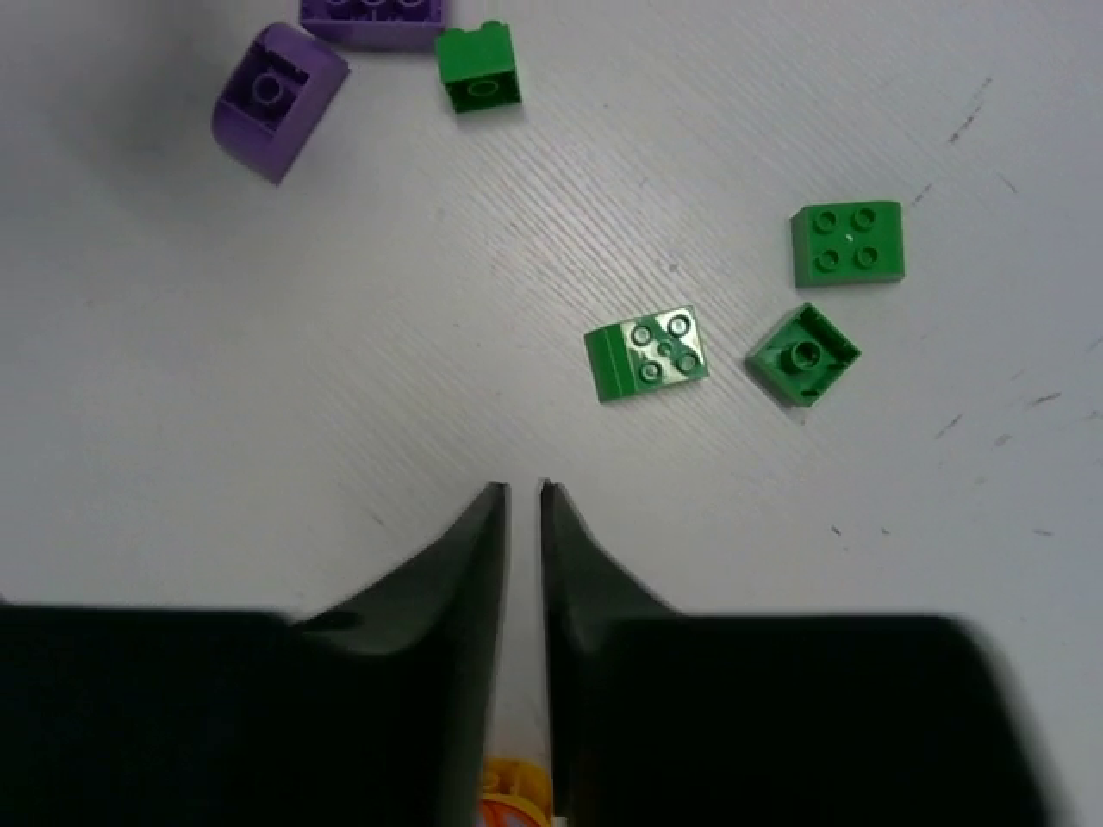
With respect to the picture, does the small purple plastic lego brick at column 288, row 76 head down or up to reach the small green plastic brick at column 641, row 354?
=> down
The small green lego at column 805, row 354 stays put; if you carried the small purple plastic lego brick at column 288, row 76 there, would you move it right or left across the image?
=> right
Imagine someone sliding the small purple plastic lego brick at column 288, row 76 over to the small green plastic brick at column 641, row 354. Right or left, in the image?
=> right
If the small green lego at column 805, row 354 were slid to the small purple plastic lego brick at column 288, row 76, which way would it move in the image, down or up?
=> up
